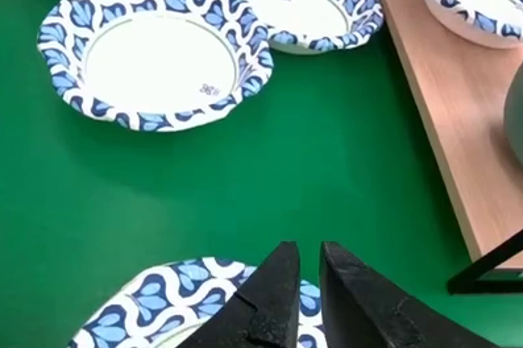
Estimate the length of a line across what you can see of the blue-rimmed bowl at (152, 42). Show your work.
Physical size ≈ 17.4 cm
Edge pixels: (40, 52), (269, 52)
Size in pixels = 269 - 40 = 229 px
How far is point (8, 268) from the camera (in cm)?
26.8
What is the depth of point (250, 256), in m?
0.308
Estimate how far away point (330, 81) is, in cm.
43.3
